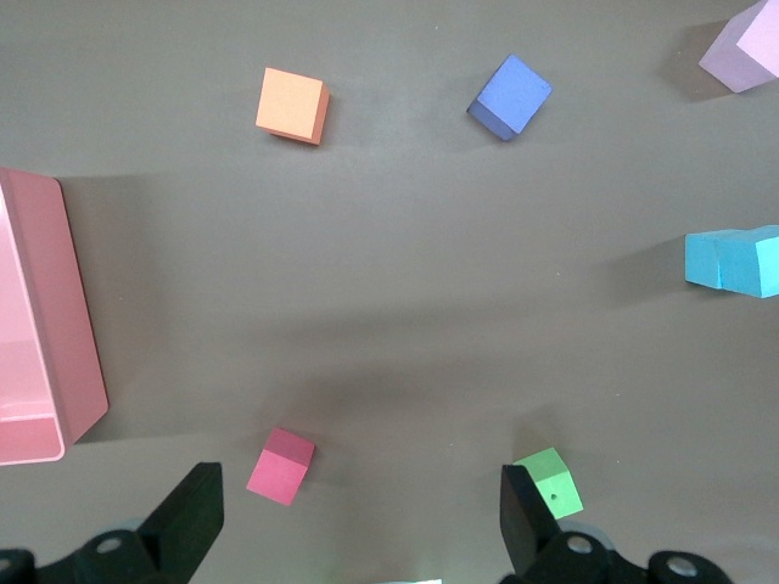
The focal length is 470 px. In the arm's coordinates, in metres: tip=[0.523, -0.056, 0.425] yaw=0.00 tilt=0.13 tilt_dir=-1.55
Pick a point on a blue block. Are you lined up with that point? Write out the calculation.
Blue block: pixel (515, 91)
Spot straight below the gripper: (383, 272)
Offset right in the picture ≈ 0.143 m
Offset up in the picture ≈ 0.198 m
Picture right, in the arm's axes = (cos(yaw), sin(yaw)) = (cos(0.00), sin(0.00)) = (1.000, 0.000)
Picture up, in the arm's axes = (-sin(yaw), cos(yaw)) = (0.000, 1.000)
Move = offset right · picture right + offset up · picture up = 0.143 · (1.000, 0.000) + 0.198 · (0.000, 1.000) = (0.143, 0.198) m
Target = tip + move = (0.523, -0.056) + (0.143, 0.198) = (0.666, 0.142) m
Length of the move = √(0.143² + 0.198²) = 0.244 m
Lined up (within 0.02 m)? 0.244 ≥ 0.02, so no
